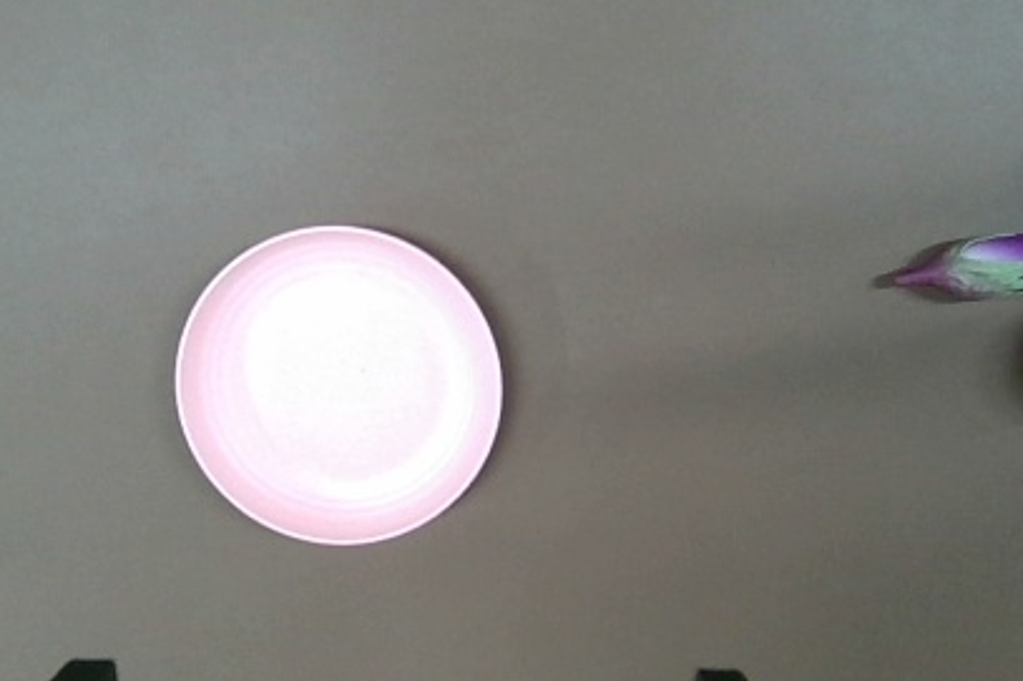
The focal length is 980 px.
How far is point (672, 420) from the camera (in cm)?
61.5
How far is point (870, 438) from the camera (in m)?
0.61
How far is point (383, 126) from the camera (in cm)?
58.4
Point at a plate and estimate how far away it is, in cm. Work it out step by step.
Pixel: (340, 385)
Edge pixels: (177, 385), (501, 385)
Apparent span = 501 - 177 = 324 px
Physical span ≈ 19.8 cm
Depth = focal length * physical span / apparent span = 980 * 19.8 / 324 = 59.9 cm
